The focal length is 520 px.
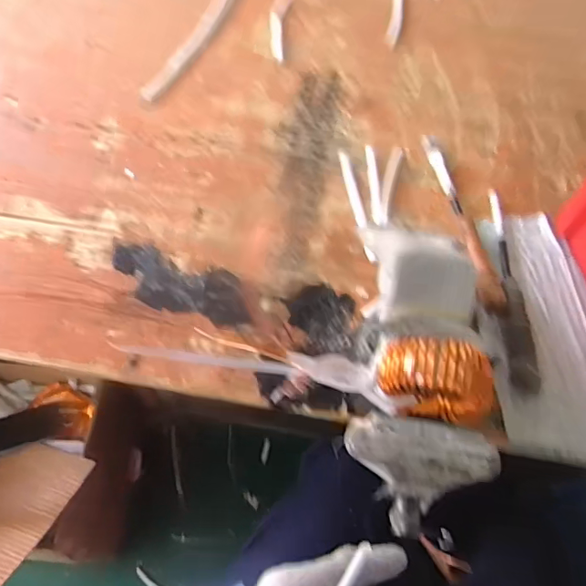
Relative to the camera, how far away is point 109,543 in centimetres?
109.6

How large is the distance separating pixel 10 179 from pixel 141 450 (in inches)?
29.06

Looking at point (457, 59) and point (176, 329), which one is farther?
point (457, 59)

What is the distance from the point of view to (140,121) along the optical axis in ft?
2.292

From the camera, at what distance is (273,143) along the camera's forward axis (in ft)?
2.256

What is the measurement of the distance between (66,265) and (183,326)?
15.7 cm

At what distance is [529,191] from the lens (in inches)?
26.69

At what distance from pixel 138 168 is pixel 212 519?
82.1cm

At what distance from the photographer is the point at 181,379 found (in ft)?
1.697

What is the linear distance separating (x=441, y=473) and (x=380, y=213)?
0.344m

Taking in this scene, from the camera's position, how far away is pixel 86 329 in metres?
0.539

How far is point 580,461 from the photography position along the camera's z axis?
0.488m

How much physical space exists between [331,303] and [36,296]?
32.0 cm

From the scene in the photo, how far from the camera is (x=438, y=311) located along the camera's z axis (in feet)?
1.412

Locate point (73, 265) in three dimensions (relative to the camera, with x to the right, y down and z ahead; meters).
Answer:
(-0.246, -0.029, 0.580)

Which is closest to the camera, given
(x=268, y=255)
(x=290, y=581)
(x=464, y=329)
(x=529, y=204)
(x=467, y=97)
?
(x=290, y=581)

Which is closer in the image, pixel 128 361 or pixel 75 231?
pixel 128 361

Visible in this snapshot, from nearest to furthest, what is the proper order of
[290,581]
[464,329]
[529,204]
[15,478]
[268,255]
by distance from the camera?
1. [290,581]
2. [464,329]
3. [268,255]
4. [529,204]
5. [15,478]

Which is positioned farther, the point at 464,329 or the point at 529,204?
the point at 529,204

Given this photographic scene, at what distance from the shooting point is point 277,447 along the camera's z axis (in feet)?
3.962

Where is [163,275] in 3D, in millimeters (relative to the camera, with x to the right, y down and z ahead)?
(-144, -18, 575)

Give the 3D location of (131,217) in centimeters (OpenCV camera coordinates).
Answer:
(-19.1, -8.8, 61.6)

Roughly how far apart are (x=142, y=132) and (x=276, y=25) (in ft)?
0.940
